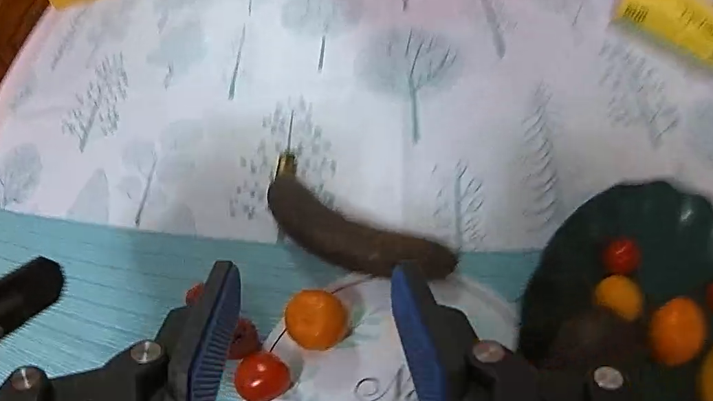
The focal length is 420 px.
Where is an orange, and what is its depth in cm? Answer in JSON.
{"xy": [315, 317], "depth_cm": 23.6}
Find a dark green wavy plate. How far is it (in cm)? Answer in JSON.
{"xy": [567, 264], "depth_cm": 23.2}
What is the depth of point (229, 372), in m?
0.26
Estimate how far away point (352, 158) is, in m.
0.32
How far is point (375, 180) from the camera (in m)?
0.31
